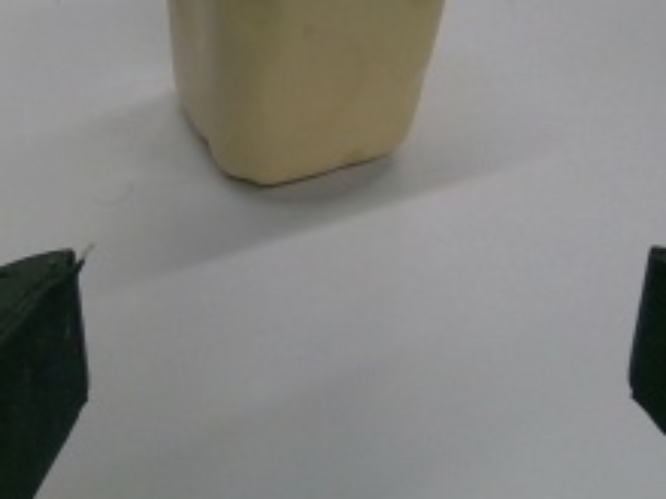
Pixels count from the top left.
Prompt: Nearer to camera: the spot at pixel [510, 470], or the spot at pixel [352, 83]?
Response: spot at pixel [510, 470]

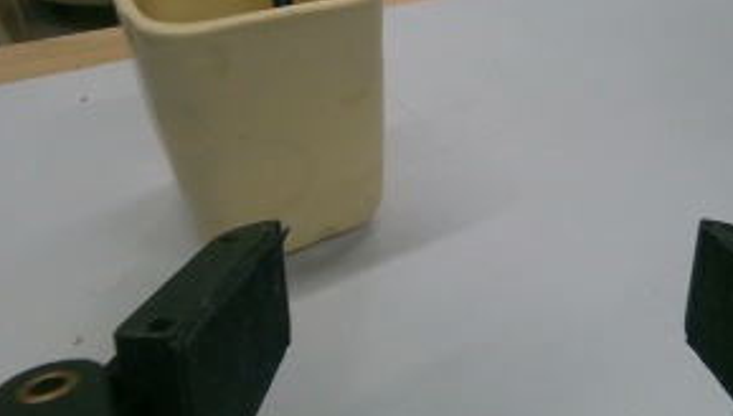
Prompt: Nearer to camera: the spot at pixel [265, 21], or the spot at pixel [44, 275]?
Response: spot at pixel [265, 21]

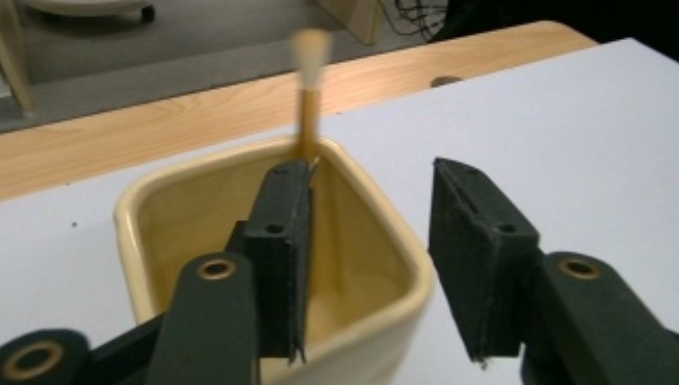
Prompt: Nearer to camera: the spot at pixel [21, 48], or the spot at pixel [67, 188]?
Response: spot at pixel [67, 188]

